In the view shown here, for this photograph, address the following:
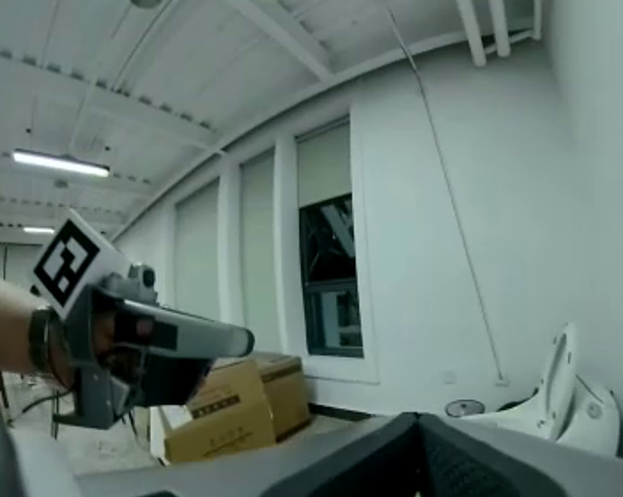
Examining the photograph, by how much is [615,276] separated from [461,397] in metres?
1.16

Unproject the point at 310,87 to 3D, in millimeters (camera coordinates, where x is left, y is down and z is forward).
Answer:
(82, -1393, 2270)

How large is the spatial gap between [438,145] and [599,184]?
3.451ft

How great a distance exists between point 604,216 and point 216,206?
153.30 inches

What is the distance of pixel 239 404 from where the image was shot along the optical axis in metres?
1.32

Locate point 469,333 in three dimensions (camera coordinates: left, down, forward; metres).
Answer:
(-0.921, 0.509, 1.341)

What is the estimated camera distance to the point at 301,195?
272.9 cm

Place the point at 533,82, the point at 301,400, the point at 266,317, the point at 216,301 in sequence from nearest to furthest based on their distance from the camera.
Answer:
1. the point at 533,82
2. the point at 301,400
3. the point at 266,317
4. the point at 216,301

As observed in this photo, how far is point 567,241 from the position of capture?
3.306ft

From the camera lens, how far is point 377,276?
1.83 m

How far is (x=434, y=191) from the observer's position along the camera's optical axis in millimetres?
1610

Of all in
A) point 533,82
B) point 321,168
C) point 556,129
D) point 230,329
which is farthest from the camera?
point 321,168

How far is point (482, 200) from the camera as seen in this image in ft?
4.55

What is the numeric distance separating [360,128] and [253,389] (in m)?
1.99

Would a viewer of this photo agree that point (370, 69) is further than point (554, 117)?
Yes

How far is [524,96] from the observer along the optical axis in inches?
49.33

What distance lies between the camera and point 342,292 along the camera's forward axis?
2335 millimetres

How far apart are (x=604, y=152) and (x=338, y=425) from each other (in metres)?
2.39

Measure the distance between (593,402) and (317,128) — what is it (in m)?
2.90

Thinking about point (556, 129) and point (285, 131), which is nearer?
point (556, 129)

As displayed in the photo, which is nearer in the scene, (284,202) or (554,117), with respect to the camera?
(554,117)

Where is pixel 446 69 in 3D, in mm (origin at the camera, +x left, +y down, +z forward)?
(-881, -1378, 1652)

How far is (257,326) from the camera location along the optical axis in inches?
116.29
